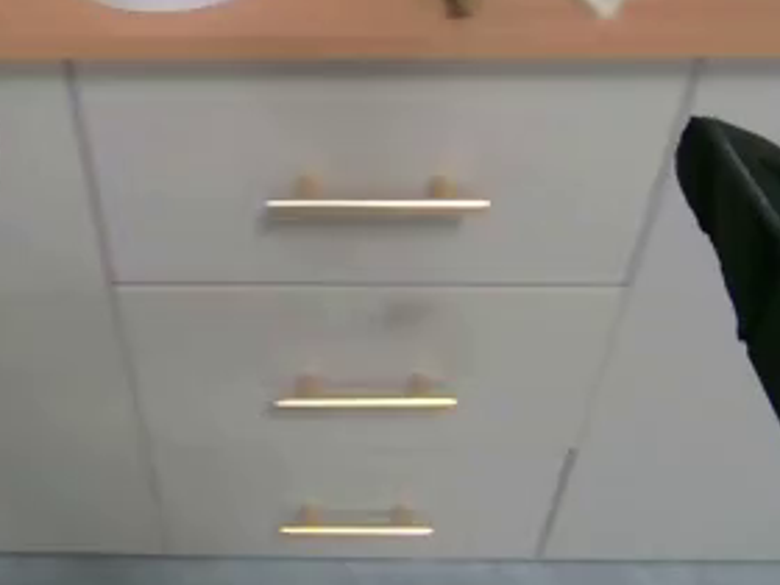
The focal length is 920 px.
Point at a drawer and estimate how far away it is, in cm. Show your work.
Position in the image: (547, 137)
Edge pixels: (98, 175), (656, 175)
Span in the image = 656 - 98 = 558 px
True span ~ 37.6 cm
Distance from the camera = focal length * true span / span in the image = 920 * 37.6 / 558 = 62.0 cm
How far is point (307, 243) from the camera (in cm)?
66.3
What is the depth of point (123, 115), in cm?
58.3
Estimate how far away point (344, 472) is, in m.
0.87
